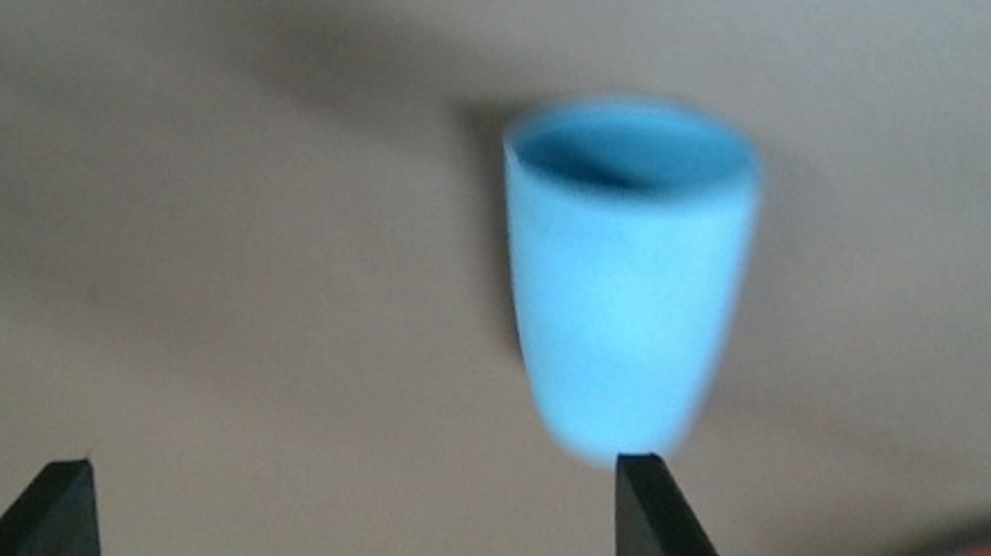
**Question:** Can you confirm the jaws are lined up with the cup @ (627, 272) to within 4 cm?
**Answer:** no

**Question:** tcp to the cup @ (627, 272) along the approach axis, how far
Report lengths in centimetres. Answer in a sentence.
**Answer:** It's 12.4 cm.

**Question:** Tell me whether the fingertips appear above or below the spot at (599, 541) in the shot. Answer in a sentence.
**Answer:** The fingertips appear above the spot at (599, 541) in the shot.

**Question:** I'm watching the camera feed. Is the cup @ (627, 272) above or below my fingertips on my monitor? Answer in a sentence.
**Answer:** In the camera image, the cup @ (627, 272) is above the fingertips.

